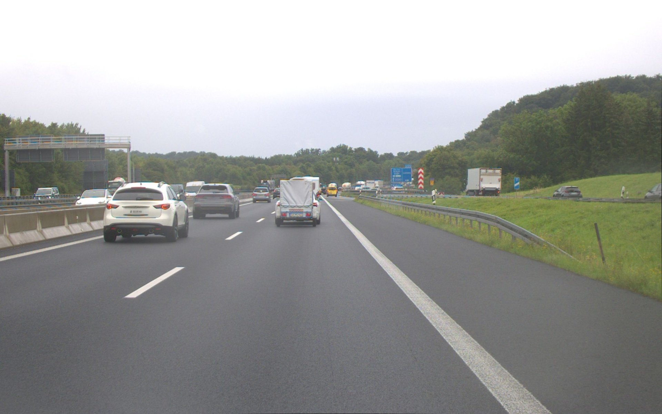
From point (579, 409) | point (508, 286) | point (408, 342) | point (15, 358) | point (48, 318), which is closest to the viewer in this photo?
point (579, 409)

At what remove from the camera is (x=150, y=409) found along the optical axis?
8.06 metres

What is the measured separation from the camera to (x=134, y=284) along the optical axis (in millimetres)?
18312

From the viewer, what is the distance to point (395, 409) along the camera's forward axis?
8.13 m

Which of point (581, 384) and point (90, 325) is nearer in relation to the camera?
point (581, 384)

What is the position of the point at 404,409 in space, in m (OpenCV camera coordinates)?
(0.52, 1.41, 8.13)

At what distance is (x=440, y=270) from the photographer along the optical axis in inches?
850

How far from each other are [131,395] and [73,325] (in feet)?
15.2

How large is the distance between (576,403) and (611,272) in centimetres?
1238

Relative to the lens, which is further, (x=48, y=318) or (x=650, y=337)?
(x=48, y=318)

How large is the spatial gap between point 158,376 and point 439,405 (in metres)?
2.47

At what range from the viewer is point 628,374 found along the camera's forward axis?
9.61 m

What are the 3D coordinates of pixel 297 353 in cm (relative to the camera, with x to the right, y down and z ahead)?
(-28, 136, 1074)

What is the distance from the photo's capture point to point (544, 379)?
30.9 feet

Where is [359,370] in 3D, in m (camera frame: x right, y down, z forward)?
(0.26, 1.38, 9.77)

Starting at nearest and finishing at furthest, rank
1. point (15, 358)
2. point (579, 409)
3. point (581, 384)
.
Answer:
point (579, 409)
point (581, 384)
point (15, 358)

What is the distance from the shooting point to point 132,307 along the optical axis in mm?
14687

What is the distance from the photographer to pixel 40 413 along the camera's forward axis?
787 cm

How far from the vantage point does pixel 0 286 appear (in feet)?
58.0

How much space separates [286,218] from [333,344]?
3344 cm

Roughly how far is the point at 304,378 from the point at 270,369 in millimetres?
468

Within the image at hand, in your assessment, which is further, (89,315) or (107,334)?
(89,315)

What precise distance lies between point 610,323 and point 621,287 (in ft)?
16.6
